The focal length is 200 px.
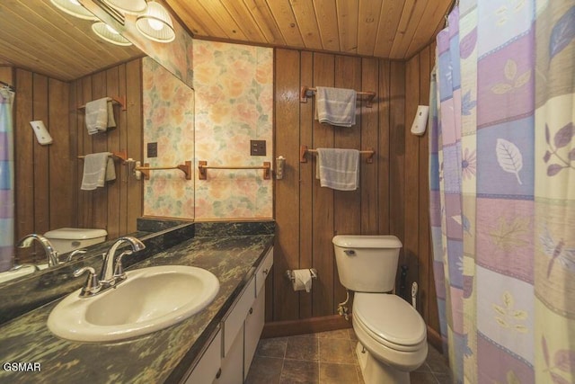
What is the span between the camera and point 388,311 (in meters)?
1.17

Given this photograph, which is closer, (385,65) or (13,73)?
(13,73)

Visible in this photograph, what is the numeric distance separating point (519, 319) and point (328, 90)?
1.49 meters

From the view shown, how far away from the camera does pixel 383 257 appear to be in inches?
57.3

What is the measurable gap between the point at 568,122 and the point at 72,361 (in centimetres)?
116

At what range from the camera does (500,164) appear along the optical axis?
586 mm

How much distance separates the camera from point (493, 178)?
0.60 m

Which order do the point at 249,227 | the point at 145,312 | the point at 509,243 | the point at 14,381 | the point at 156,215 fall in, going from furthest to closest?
1. the point at 249,227
2. the point at 156,215
3. the point at 145,312
4. the point at 509,243
5. the point at 14,381

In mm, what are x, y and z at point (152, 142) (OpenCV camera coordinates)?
(-757, -277, 1144)

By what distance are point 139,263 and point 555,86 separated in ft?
4.97

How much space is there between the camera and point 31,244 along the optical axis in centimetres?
63

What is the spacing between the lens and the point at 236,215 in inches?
59.4

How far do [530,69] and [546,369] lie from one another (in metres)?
0.72

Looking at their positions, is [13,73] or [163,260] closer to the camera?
[13,73]

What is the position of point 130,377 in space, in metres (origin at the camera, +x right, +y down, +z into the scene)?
(-0.29, 0.34, 0.38)

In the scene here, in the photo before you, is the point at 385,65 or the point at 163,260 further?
the point at 385,65

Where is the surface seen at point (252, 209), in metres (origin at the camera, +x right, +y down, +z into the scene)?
(-0.27, 0.13, 1.53)

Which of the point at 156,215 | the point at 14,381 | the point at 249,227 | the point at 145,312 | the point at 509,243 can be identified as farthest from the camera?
the point at 249,227

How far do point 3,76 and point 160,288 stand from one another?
81cm

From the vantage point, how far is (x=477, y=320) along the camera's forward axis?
2.13 ft

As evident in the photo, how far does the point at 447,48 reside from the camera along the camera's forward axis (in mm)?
923

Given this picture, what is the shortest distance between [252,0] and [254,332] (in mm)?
1887

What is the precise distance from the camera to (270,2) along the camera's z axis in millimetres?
1141
